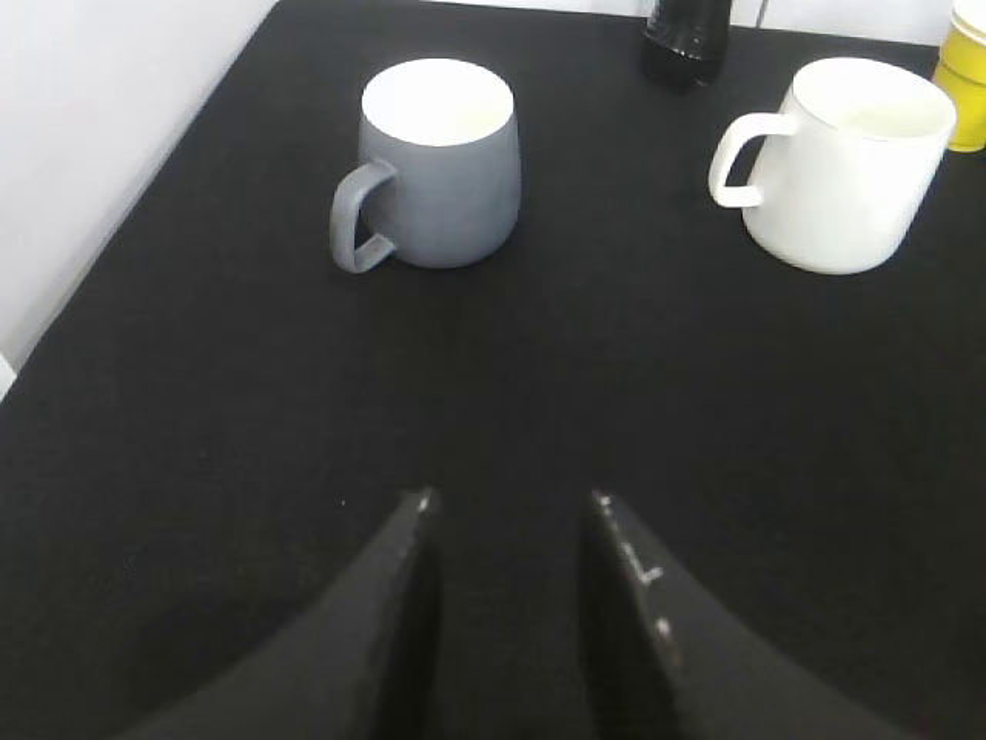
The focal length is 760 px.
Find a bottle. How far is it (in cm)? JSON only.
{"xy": [686, 34], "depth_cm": 53.1}
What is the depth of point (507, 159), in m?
0.383
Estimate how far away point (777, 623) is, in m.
0.279
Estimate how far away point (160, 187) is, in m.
0.439
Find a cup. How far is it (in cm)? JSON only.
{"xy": [851, 207], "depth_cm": 39.8}
